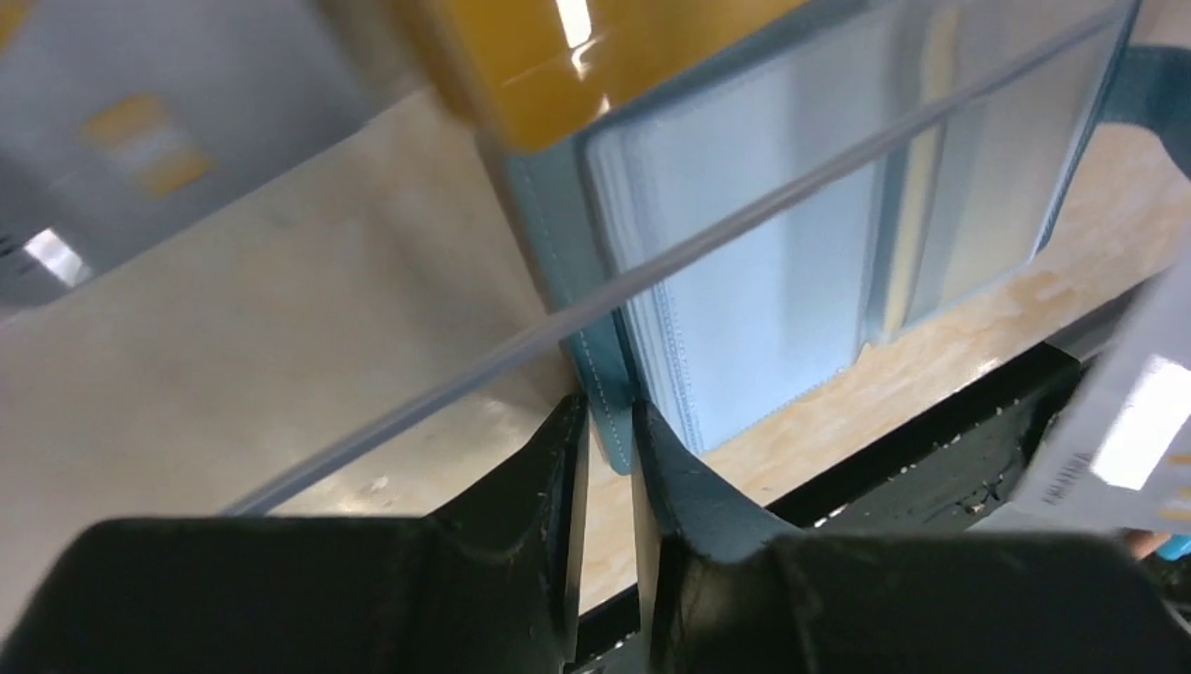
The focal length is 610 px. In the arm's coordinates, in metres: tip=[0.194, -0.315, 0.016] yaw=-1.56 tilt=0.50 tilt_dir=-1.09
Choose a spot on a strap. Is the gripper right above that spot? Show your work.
Strap: pixel (1148, 101)
Spot straight below the gripper: (605, 415)
Error right in the image ~ 0.157 m
Error up in the image ~ 0.058 m
Image right, in the arm's axes = (cos(yaw), sin(yaw)) = (cos(-1.56), sin(-1.56)) = (0.011, -1.000)
Image up, in the arm's axes = (-sin(yaw), cos(yaw)) = (1.000, 0.011)
Move = error right * image right + error up * image up = 0.157 * (0.011, -1.000) + 0.058 * (1.000, 0.011) = (0.060, -0.156) m
Goal = tip + move = (0.194, -0.315) + (0.060, -0.156) = (0.254, -0.471) m
Length of the move = sqrt(0.060**2 + (-0.156)**2) = 0.167 m
Lined up (within 0.02 m)? 0.167 >= 0.02, so no
